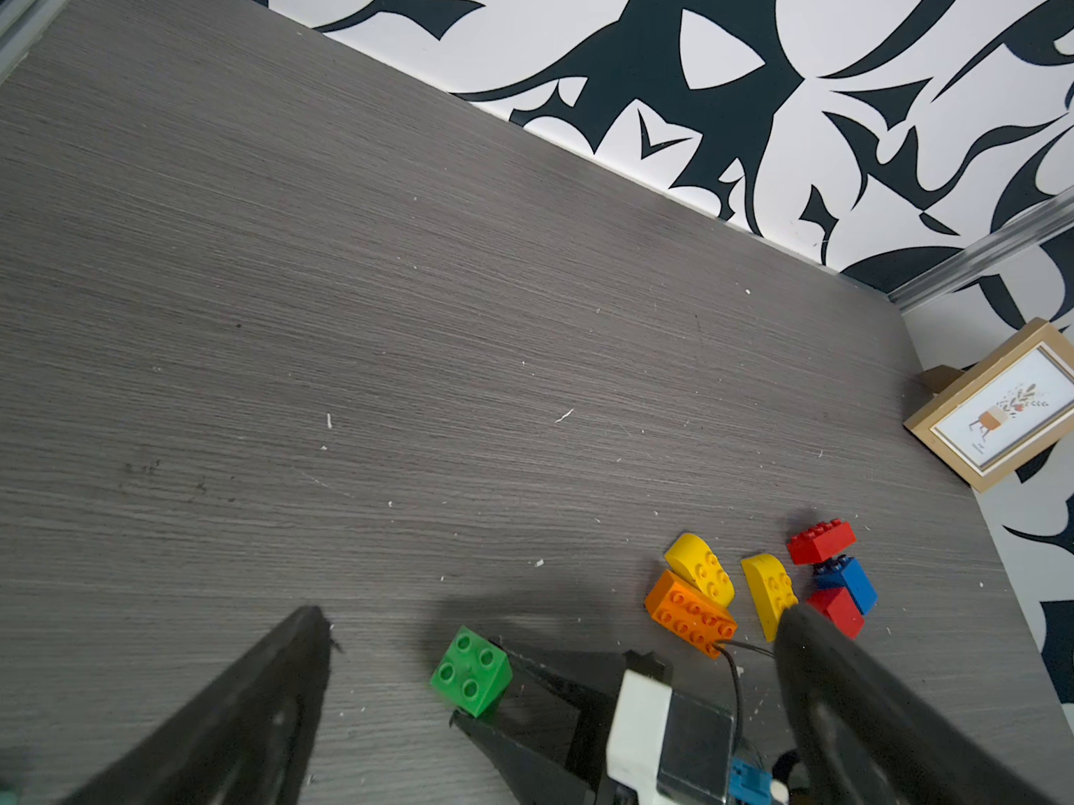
Out of the green brick @ (473,672) and the yellow brick @ (693,562), closest to the camera is the green brick.
In camera coordinates, the orange brick @ (683,611) has a depth of 14 inches.
